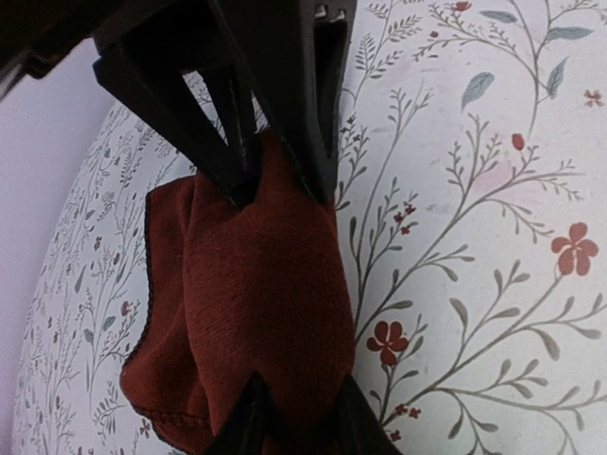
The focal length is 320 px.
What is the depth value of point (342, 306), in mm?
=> That's 95 millimetres.
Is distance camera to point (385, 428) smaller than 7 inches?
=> Yes
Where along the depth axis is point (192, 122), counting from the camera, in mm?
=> It's 100 millimetres away.
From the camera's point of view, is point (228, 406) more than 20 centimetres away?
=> No
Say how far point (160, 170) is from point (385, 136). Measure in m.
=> ~0.190 metres
